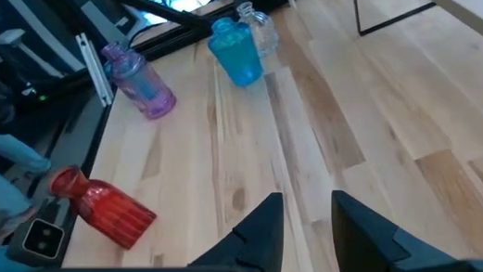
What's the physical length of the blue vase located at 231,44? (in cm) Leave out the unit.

10.7

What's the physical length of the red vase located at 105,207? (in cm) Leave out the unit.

11.7

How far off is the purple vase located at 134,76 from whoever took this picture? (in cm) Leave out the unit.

47.3

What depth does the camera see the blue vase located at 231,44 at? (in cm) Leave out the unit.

44.5

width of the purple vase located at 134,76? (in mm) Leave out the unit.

60

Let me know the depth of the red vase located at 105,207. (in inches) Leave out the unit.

13.1

